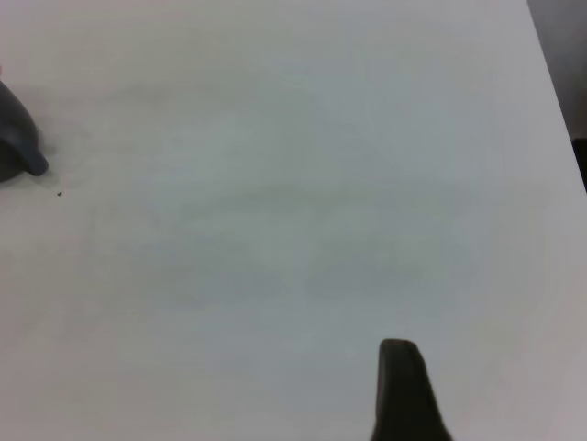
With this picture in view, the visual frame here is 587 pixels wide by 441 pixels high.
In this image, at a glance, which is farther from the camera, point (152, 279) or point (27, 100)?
point (27, 100)

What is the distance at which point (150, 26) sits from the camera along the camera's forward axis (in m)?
0.668

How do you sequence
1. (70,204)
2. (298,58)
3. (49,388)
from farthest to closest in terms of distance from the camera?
1. (298,58)
2. (70,204)
3. (49,388)

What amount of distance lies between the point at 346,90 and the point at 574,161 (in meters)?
0.244

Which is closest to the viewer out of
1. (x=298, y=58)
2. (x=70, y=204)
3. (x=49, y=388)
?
(x=49, y=388)

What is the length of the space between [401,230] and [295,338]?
0.146 m

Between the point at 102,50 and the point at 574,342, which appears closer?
the point at 574,342

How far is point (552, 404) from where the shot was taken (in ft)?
1.480

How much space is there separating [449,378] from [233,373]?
0.586 ft

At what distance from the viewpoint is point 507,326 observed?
0.483 metres

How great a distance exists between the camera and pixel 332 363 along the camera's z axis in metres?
0.469

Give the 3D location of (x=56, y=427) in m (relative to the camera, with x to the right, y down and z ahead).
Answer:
(-0.184, 0.161, 0.447)

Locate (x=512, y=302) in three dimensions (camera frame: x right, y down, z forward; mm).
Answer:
(196, 68, 494)

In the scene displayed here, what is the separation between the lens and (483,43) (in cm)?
64.6

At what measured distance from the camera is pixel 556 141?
1.893 ft

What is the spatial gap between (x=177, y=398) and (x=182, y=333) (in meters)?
0.055

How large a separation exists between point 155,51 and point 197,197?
0.207m

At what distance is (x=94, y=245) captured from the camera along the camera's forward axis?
526 millimetres

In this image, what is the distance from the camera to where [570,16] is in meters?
0.911

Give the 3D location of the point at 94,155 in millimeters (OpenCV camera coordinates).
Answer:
(-200, -71, 577)

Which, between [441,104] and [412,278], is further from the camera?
[441,104]

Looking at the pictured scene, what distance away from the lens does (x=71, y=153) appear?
579 mm

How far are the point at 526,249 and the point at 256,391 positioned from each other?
27.7cm
